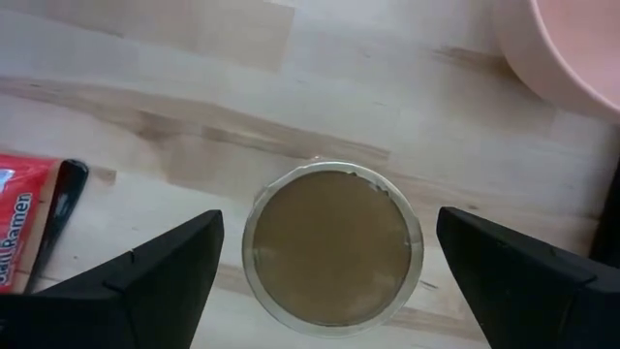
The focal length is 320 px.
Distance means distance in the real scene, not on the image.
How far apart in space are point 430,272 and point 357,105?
12.3 cm

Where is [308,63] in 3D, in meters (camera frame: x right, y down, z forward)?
(0.000, -0.072, 0.206)

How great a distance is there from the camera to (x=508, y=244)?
8.1 centimetres

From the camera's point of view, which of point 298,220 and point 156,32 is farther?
point 156,32

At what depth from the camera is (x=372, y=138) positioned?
208 mm

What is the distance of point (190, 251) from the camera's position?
8.2 centimetres

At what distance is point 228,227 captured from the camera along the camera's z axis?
0.215m

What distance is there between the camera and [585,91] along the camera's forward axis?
0.435ft

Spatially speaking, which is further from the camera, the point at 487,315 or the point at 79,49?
the point at 79,49

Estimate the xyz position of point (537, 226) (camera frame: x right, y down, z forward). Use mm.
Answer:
(152, 35, 207)

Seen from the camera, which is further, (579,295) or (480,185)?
(480,185)

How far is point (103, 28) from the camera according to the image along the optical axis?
20.9cm

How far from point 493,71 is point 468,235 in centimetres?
15.2

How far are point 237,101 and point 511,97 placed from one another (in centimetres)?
17.9

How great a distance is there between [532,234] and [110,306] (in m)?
0.240

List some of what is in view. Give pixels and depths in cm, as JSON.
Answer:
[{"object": "can", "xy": [332, 248], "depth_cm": 10.1}]

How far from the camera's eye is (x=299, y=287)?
0.102m

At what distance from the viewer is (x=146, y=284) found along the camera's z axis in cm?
6.5
